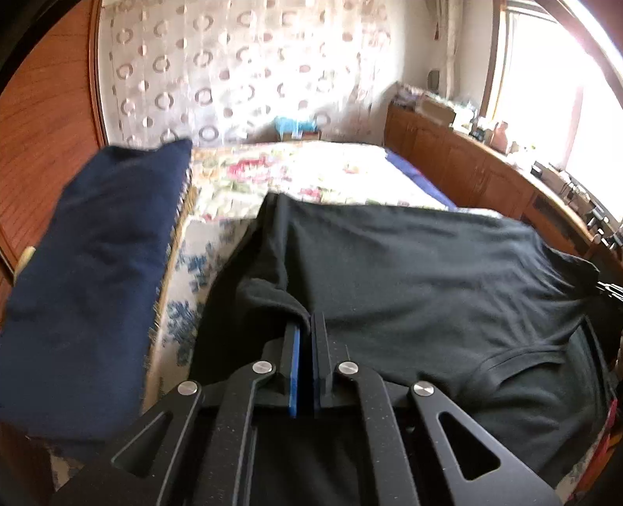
[request] Give a pixel on a black cotton T-shirt, and its distance along the optical axis in cm.
[reply] [410, 265], 22.2 cm
